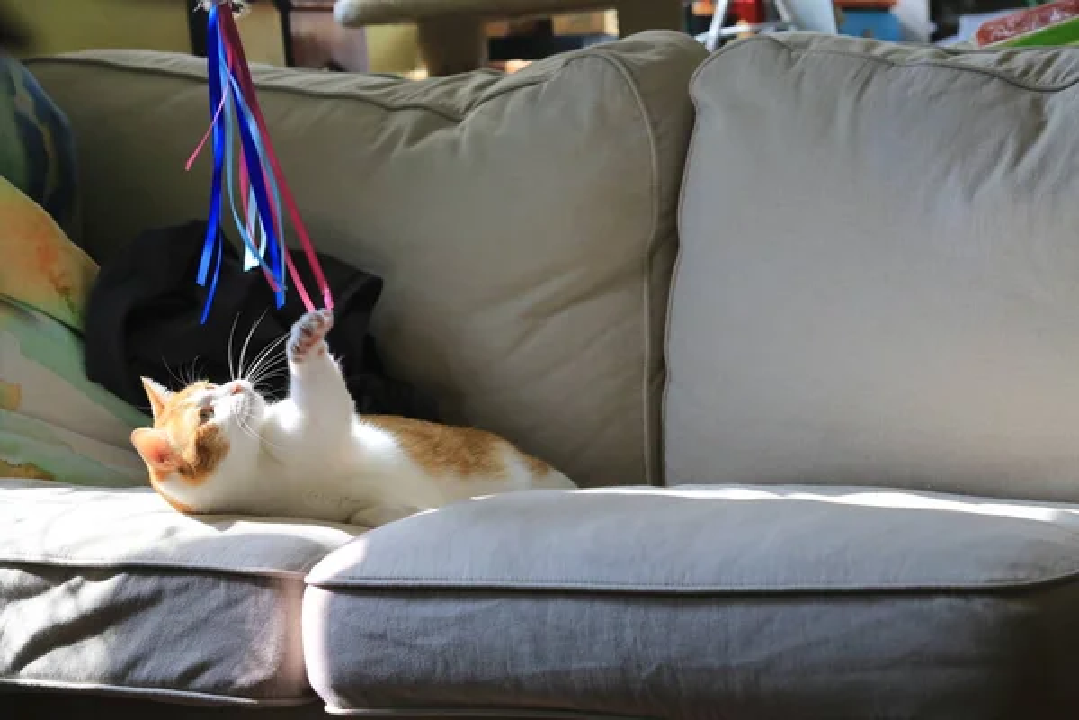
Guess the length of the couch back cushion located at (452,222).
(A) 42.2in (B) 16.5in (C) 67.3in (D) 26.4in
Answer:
(D) 26.4in
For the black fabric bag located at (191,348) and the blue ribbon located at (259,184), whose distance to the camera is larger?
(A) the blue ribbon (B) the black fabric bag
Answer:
(B) the black fabric bag
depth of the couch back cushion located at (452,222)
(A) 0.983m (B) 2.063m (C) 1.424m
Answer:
(B) 2.063m
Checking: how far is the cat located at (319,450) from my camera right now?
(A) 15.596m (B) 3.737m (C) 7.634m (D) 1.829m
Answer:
(D) 1.829m
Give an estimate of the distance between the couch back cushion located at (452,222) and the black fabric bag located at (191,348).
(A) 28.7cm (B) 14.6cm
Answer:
(A) 28.7cm
